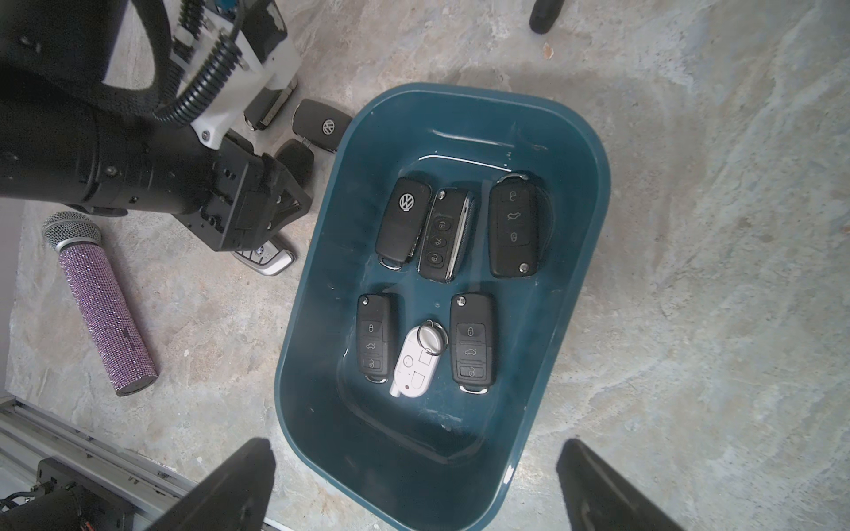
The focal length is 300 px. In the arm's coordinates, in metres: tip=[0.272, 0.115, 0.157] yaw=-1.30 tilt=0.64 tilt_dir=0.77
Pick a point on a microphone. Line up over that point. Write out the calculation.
Microphone: pixel (106, 317)
Going straight down, the gripper lands at: (474, 372)
Gap right in the image ≈ -0.433 m
Gap up in the image ≈ 0.033 m
Image right, in the arm's axes = (cos(yaw), sin(yaw)) = (cos(-1.30), sin(-1.30)) = (0.267, -0.964)
Image up, in the arm's axes = (-sin(yaw), cos(yaw)) = (0.964, 0.267)
Move = gap right × image right + gap up × image up = -0.433 × (0.267, -0.964) + 0.033 × (0.964, 0.267) = (-0.084, 0.426) m
Target = tip + move = (0.272, 0.115) + (-0.084, 0.426) = (0.188, 0.541) m
Distance to move = √((-0.084)² + 0.426²) = 0.434 m
Lined up to begin with (within 0.02 m)? 0.434 ≥ 0.02, so no
